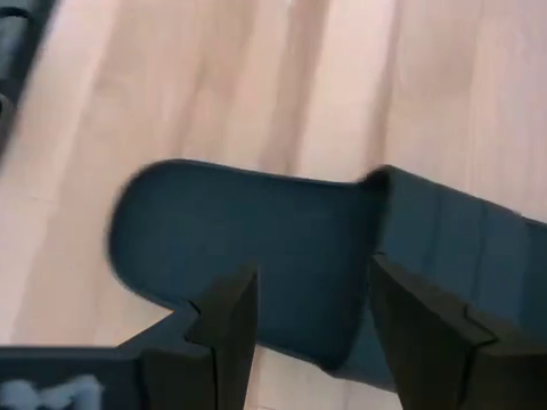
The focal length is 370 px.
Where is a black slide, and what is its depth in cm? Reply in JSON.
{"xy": [209, 218], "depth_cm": 18.8}
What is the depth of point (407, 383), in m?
0.080
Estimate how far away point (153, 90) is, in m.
0.234
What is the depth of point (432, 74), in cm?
22.3
